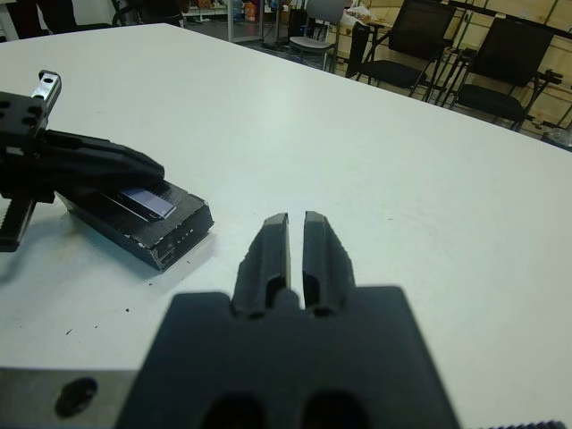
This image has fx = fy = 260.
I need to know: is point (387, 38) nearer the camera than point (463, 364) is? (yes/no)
No.
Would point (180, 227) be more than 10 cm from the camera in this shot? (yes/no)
Yes.
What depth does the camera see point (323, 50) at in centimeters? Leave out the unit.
237
